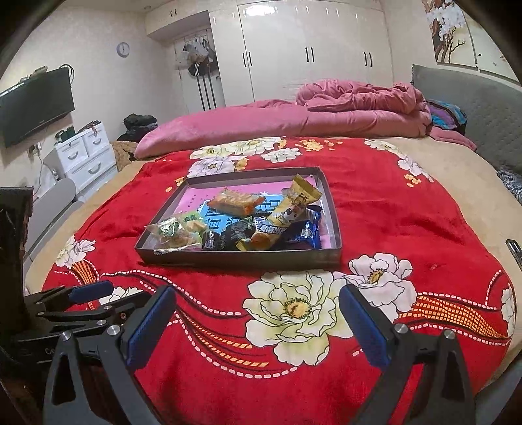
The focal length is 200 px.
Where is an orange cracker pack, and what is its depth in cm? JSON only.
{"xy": [235, 203], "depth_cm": 32.8}
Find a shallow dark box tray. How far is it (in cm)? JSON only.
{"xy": [241, 258], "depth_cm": 24.3}
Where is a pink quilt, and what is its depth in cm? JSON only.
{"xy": [293, 118], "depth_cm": 66.3}
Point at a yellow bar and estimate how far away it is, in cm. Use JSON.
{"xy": [287, 209], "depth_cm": 23.0}
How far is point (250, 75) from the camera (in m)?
2.026
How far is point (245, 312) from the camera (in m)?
0.206
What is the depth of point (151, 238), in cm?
31.4
